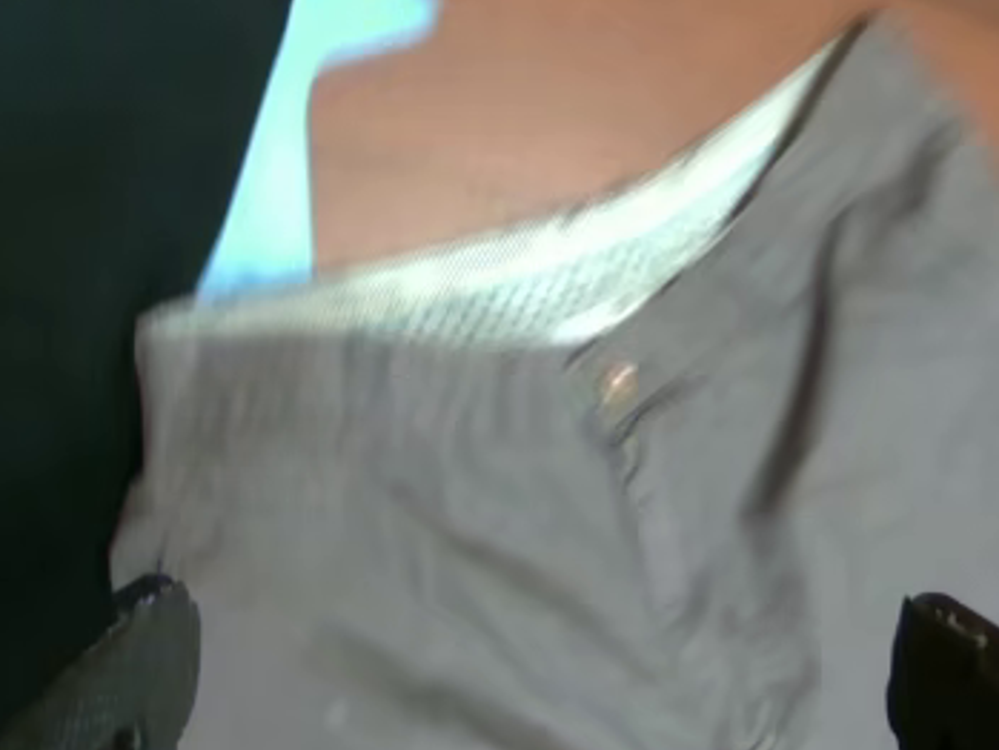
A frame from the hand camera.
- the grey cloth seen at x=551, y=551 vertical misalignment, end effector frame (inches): 8 down
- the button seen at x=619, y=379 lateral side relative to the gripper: right
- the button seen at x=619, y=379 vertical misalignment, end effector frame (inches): 6 down
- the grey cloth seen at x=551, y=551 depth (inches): 16
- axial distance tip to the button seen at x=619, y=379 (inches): 12
